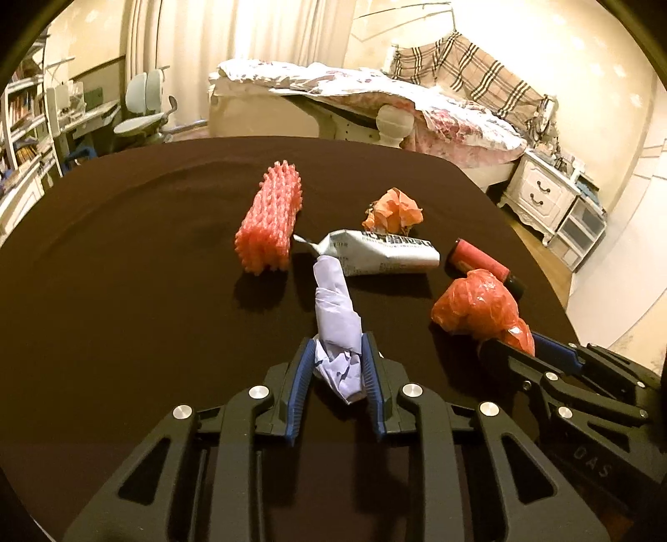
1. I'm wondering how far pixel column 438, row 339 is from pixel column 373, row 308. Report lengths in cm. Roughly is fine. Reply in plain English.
Pixel column 373, row 308 and pixel column 438, row 339 sit about 5 cm from each other.
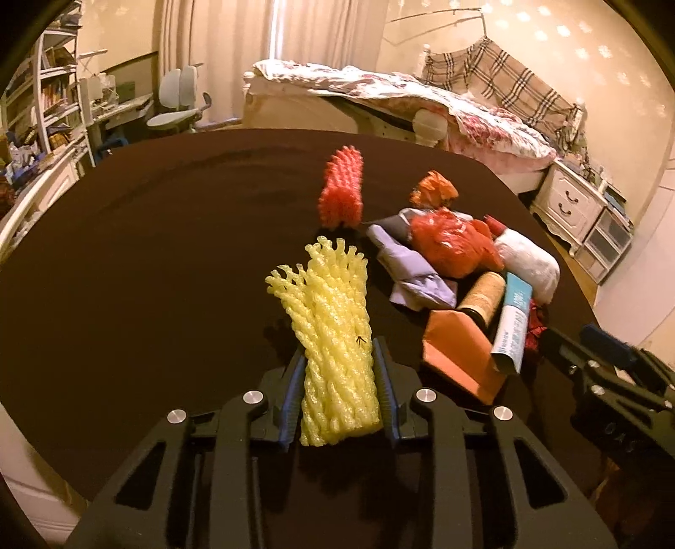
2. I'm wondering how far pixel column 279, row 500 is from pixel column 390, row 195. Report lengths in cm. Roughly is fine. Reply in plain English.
Pixel column 390, row 195 and pixel column 279, row 500 sit about 27 cm from each other.
